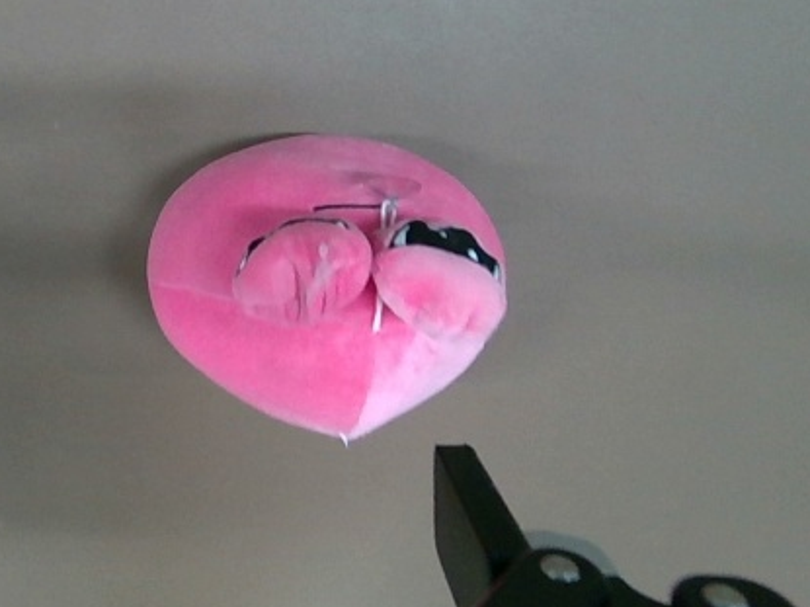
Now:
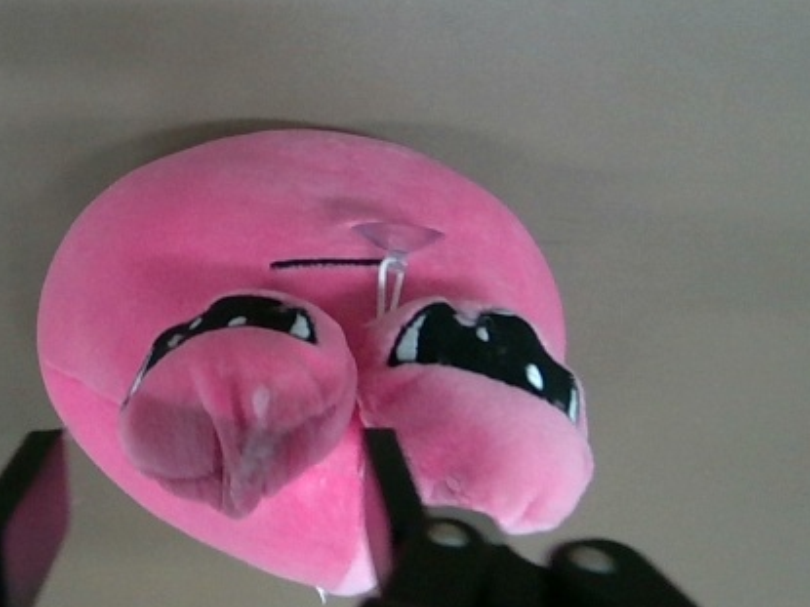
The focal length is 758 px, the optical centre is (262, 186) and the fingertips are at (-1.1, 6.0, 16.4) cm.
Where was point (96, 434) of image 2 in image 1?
[197, 325]
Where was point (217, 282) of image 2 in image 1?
[281, 216]
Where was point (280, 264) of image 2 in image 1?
[319, 208]
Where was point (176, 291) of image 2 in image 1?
[255, 224]
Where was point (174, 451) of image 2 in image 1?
[271, 290]
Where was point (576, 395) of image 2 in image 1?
[499, 268]
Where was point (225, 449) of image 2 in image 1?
[303, 280]
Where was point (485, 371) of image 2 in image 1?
[442, 248]
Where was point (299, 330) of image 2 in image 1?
[339, 225]
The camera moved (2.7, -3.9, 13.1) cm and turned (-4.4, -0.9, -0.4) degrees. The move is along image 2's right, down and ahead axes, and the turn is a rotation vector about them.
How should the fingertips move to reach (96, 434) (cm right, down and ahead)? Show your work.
Same point in image 1: (197, 325)
Lens distortion: small
Corrected for the turn = (197, 325) rotated by (4.4, 0.9, 0.4) degrees = (209, 265)
Disparity in y = 265 - 434 = -169 px
Pixels from centre = 265 - 186 = 79 px
Depth = (focal length * move down - pixels from centre * move ahead) / disparity = (758 * (-3.9) - 79 * 13.1) / (-169) = (-2956.2 - 1034.9) / (-169) = -3991.1 / (-169) = 23.6 cm
Right of the camera = (x - centre x) * depth / focal length = (96 - 262) * 23.6 / 758 = -5.2 cm
Down from the camera = (y - centre y) * depth / focal length = (434 - 186) * 23.6 / 758 = 7.7 cm
From the fingertips = (right, down, depth) - fingertips = (-5.2, 7.7, 23.6) - (-1.1, 6.0, 16.4) = (-4.1, 1.7, 7.2) cm
If I closed now, would that point be between the fingertips? no
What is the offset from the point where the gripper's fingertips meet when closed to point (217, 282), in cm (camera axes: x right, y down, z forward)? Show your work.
Same point in image 1: (281, 216)
Lens distortion: small
Corrected for the turn = (281, 216) rotated by (4.4, 0.9, 0.4) degrees = (293, 158)
Disparity in y = 158 - 282 = -124 px
Pixels from centre = 158 - 186 = -28 px
Depth = (focal length * move down - pixels from centre * move ahead) / disparity = (758 * (-3.9) - (-28) * 13.1) / (-124) = (-2956.2 - (-366.8)) / (-124) = -2589.4 / (-124) = 20.9 cm
Right of the camera = (x - centre x) * depth / focal length = (217 - 262) * 20.9 / 758 = -1.2 cm
Down from the camera = (y - centre y) * depth / focal length = (282 - 186) * 20.9 / 758 = 2.6 cm
From the fingertips = (right, down, depth) - fingertips = (-1.2, 2.6, 20.9) - (-1.1, 6.0, 16.4) = (-0.1, -3.4, 4.5) cm
If I closed now, would that point be between the fingertips? no
